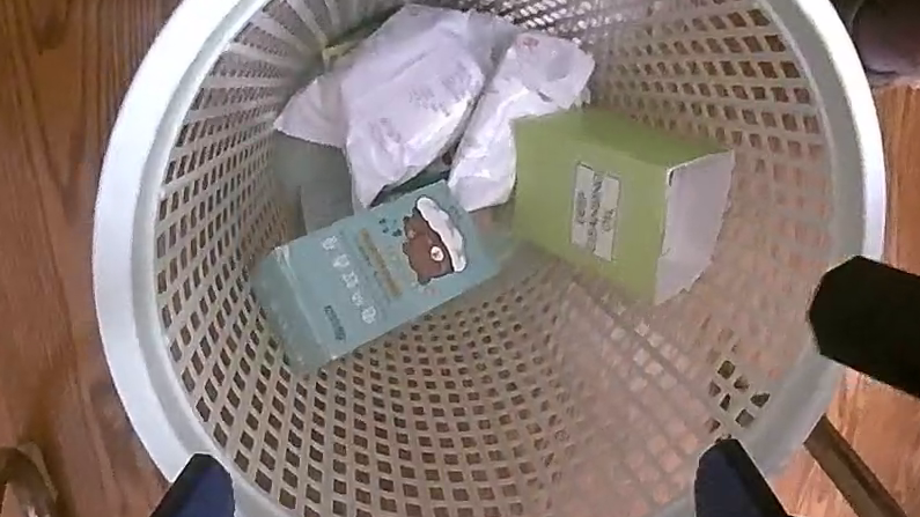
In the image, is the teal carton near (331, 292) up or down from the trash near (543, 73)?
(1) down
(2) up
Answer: 1
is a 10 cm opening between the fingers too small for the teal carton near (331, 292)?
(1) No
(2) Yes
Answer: 1
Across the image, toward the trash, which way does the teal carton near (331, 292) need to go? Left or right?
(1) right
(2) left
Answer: 1
